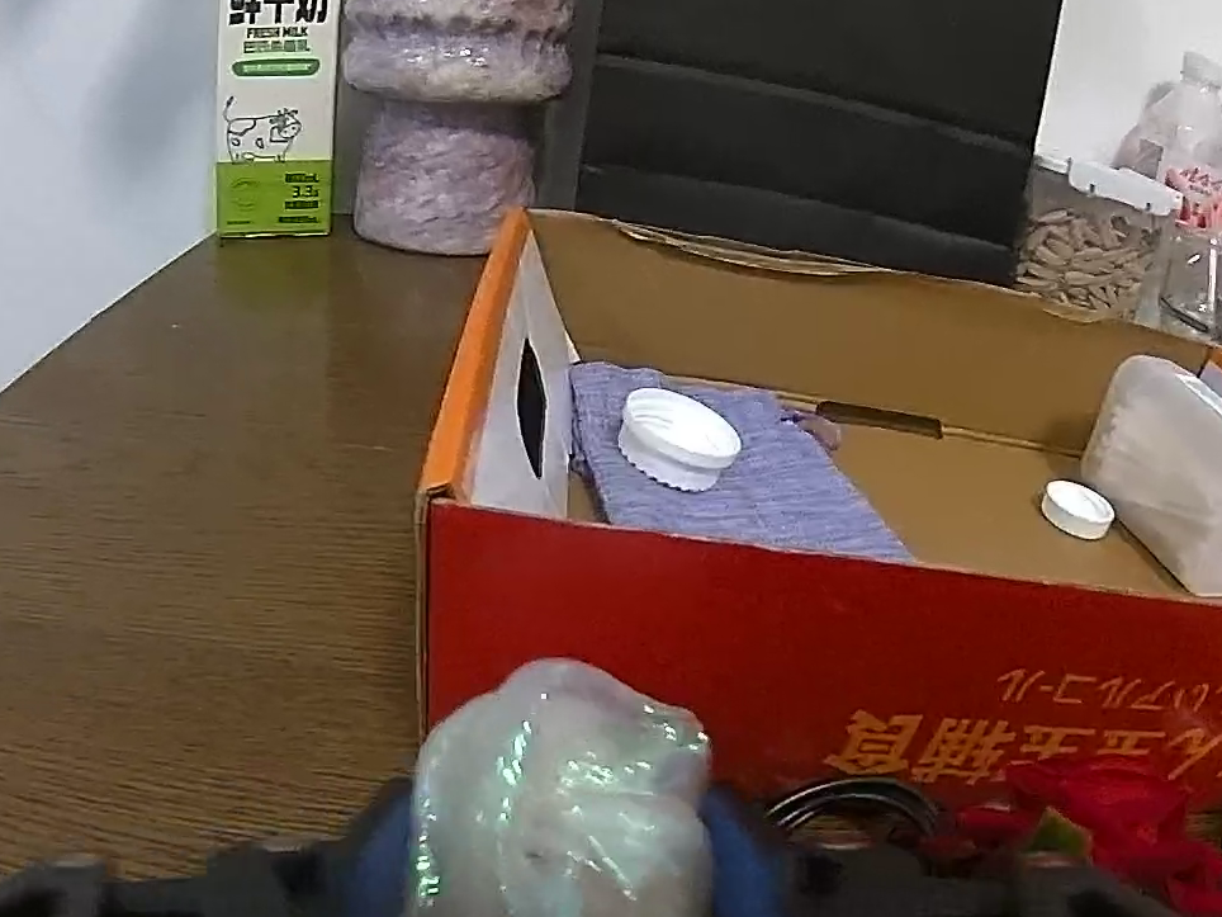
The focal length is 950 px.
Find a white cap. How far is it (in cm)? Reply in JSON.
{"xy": [681, 444], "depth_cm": 30.6}
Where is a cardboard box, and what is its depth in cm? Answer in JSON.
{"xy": [1018, 643], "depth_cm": 17.5}
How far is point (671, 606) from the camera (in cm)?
17.3
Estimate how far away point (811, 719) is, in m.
0.19
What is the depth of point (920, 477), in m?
0.35
